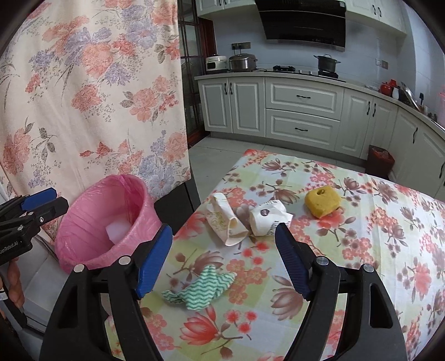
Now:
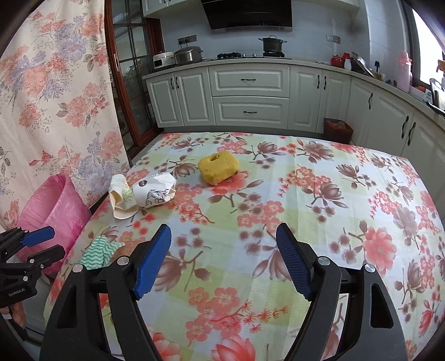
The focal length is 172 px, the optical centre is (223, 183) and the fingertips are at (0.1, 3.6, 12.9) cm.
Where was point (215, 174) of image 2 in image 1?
[325, 209]
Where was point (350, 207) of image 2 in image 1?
[409, 246]
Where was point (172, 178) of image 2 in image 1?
[284, 207]
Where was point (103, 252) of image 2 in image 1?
[217, 285]
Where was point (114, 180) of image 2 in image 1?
[220, 200]
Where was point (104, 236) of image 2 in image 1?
[213, 266]
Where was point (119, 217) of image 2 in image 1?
[228, 244]
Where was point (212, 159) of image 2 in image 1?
[319, 193]
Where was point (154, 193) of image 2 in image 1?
[277, 224]
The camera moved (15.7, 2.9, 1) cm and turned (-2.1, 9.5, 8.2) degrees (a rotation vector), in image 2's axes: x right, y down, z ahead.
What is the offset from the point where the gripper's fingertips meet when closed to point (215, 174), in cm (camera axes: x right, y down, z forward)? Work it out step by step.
Same point in image 1: (325, 209)
Lens distortion: too large to triangulate
Depth by eye: about 29.0 cm
Right of the camera = (x - centre x) * depth / focal length = (215 - 223) * 29.0 / 172 = -1.3 cm
Down from the camera = (y - centre y) * depth / focal length = (174 - 183) * 29.0 / 172 = -1.5 cm
From the fingertips = (right, down, depth) - fingertips = (-1.3, -1.5, 29.0) - (0.1, 3.6, 12.9) = (-1.4, -5.1, 16.1) cm
Between the fingers? no
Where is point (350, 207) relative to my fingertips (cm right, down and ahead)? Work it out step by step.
Same point in image 1: (409, 246)
Lens distortion: too large to triangulate
Depth by eye: about 23.0 cm
Right of the camera: about 21.5 cm
Down from the camera: about 4.0 cm
From the fingertips = (right, down, depth) - fingertips = (21.5, 4.0, 23.0) - (0.1, 3.6, 12.9) = (21.4, 0.4, 10.1) cm
Between the fingers? no
